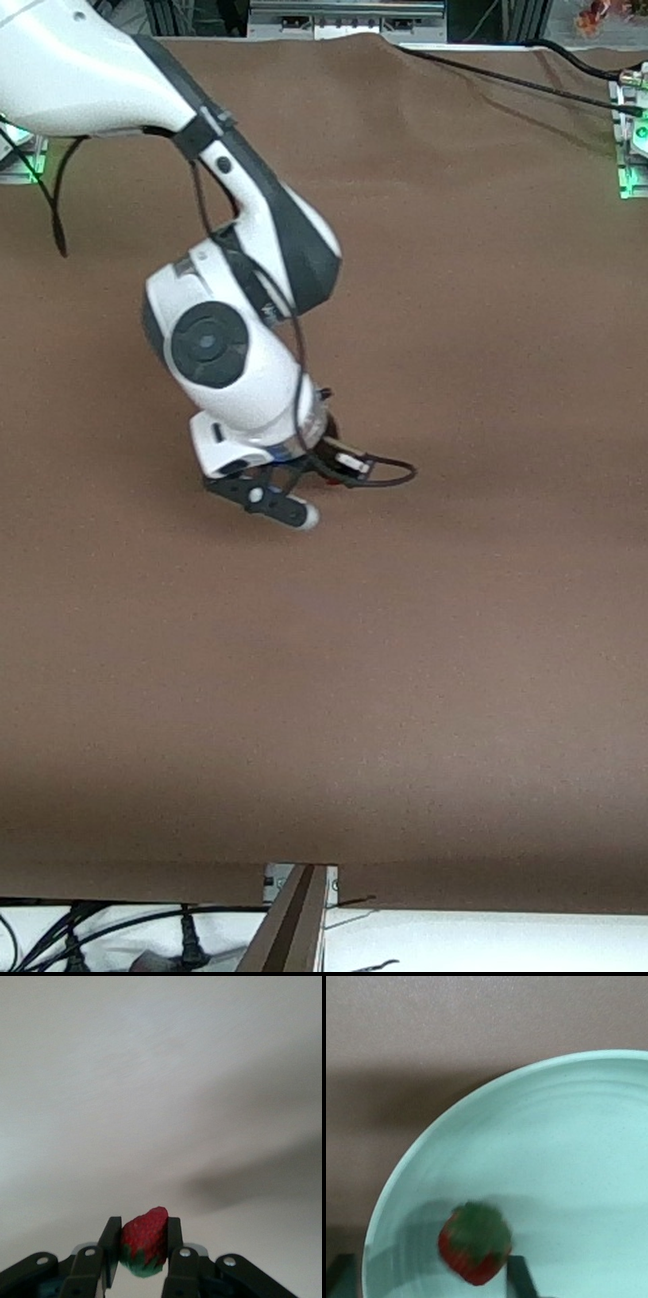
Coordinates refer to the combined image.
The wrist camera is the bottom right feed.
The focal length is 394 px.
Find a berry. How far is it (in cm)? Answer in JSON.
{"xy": [475, 1242], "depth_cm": 16.3}
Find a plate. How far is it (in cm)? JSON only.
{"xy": [614, 1171], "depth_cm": 17.9}
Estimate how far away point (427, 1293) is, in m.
0.19
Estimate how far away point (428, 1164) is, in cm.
16.5
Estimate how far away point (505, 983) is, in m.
0.16
